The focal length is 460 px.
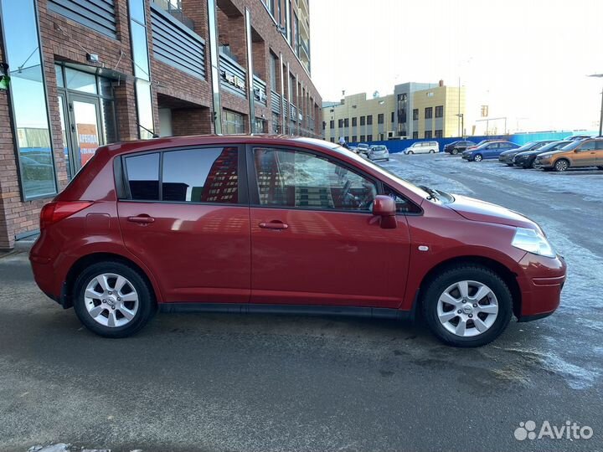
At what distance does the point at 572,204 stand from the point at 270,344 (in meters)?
11.2

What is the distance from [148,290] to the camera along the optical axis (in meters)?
4.07

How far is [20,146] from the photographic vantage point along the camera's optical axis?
7.34 metres

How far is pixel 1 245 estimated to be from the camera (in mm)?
7266

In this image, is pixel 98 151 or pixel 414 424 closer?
pixel 414 424

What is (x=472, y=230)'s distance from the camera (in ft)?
12.1

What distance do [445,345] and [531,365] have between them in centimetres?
65

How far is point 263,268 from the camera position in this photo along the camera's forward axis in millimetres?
3887

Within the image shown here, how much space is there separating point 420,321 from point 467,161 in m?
38.3

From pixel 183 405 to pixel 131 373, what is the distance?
2.23 ft

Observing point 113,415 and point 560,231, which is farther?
point 560,231

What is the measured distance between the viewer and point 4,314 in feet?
15.8

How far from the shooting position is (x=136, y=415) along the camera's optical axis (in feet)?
9.78

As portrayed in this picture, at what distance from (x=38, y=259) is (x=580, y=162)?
1026 inches

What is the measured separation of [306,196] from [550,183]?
17.5m

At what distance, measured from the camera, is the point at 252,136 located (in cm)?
407

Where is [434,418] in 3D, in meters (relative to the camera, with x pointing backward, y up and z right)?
(-2.91, -1.22, 0.84)

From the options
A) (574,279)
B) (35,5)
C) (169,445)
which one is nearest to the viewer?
(169,445)

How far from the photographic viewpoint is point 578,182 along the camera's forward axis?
18172 millimetres

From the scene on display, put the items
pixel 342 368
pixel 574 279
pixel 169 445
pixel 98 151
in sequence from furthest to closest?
pixel 574 279, pixel 98 151, pixel 342 368, pixel 169 445

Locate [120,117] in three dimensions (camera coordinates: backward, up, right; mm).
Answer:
(-10250, 2415, -4037)

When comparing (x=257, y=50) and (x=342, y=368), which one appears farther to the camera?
(x=257, y=50)

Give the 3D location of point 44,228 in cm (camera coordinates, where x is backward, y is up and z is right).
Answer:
(-412, -2, -230)
